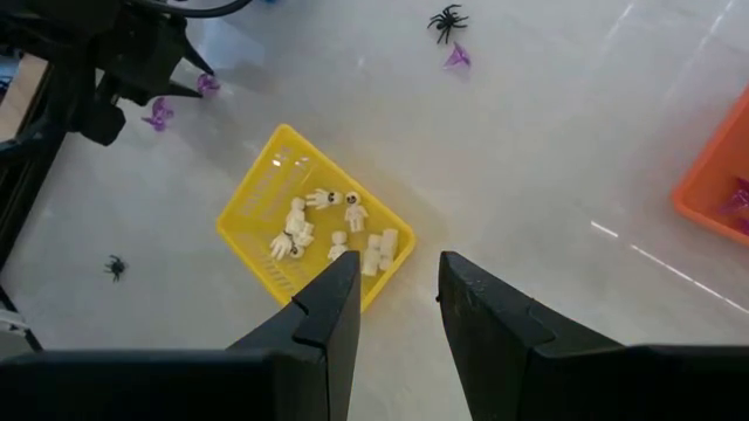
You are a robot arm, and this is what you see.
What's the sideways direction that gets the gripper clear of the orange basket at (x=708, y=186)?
left

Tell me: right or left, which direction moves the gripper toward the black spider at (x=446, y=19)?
right

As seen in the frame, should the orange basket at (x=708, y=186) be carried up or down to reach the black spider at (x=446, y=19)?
up

